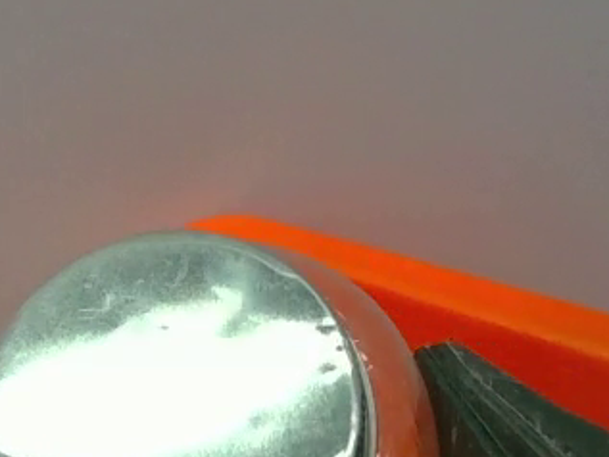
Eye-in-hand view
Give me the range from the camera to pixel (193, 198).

0.376 meters.

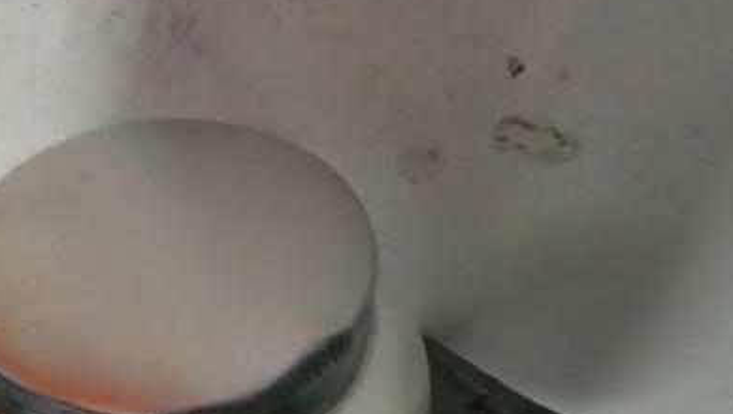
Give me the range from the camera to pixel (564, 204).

0.127 meters.

